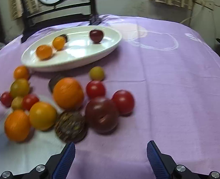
The range from the camera to the round brown fruit at column 70, row 126 is 13.7 cm.
Point column 168, row 134 is at a depth of 14.0 cm.
In the real scene, point column 76, row 171 and point column 71, row 32 are separated by 39.5 cm, point to point.
The round brown fruit at column 70, row 126 lies at a distance from the big dark plum at column 101, row 114 of about 4.0 cm.
From the look of it, the big dark plum at column 101, row 114 is 13.4 cm from the camera.
The actual distance between point column 168, row 134 and point column 132, row 109 is close to 5.6 cm.
Along the camera's viewing axis, point column 151, row 158 is 9.2 cm out.
